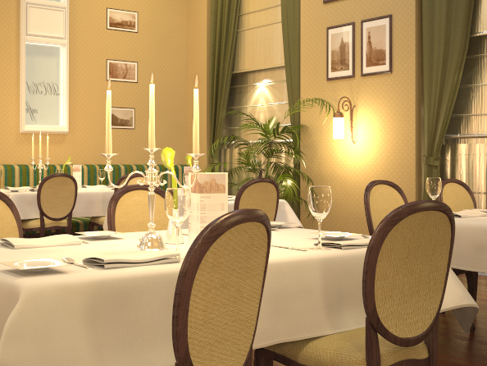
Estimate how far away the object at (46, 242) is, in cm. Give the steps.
Edge pixels: (0, 244), (79, 238)
Actual size ≈ 29.8 cm
Size in pixels = √((79 - 0)² + (244 - 238)²) = 79 px
Focal length ≈ 730 px
Depth = focal length × actual size / size in pixels = 730 × 29.8 / 79 = 275.4 cm
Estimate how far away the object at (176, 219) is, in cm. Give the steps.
Edge pixels: (180, 187), (180, 260)
Actual size ≈ 23.8 cm
Size in pixels = 260 - 187 = 73 px
Depth = focal length × actual size / size in pixels = 730 × 23.8 / 73 = 238.0 cm
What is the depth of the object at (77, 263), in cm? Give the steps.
Edge pixels: (62, 259), (93, 267)
Actual size ≈ 9.9 cm
Size in pixels = √((93 - 62)² + (267 - 259)²) = 32 px
Depth = focal length × actual size / size in pixels = 730 × 9.9 / 32 = 225.8 cm
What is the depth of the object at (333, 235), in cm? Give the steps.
Edge pixels: (309, 234), (363, 237)
Actual size ≈ 22.1 cm
Size in pixels = √((363 - 309)² + (237 - 234)²) = 54 px
Depth = focal length × actual size / size in pixels = 730 × 22.1 / 54 = 298.8 cm
